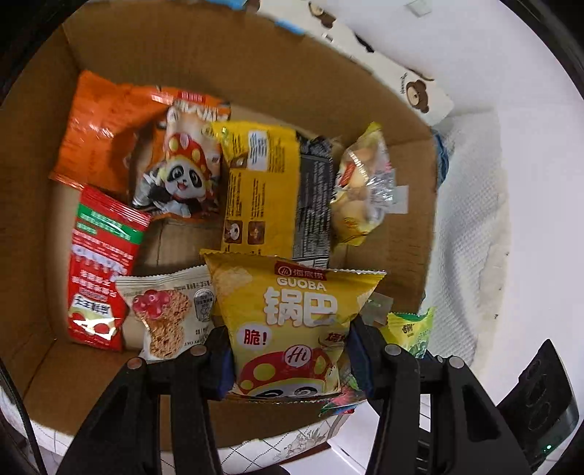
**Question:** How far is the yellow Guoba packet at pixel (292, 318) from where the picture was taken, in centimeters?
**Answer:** 9.3 cm

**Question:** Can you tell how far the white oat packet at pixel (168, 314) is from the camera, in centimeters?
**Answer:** 13.1 cm

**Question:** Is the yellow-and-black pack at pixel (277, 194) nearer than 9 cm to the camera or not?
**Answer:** Nope

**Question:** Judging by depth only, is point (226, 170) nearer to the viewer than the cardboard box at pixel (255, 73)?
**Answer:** Nope

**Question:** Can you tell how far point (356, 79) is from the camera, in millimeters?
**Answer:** 117 mm

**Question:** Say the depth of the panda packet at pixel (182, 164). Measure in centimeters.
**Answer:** 12.6 cm

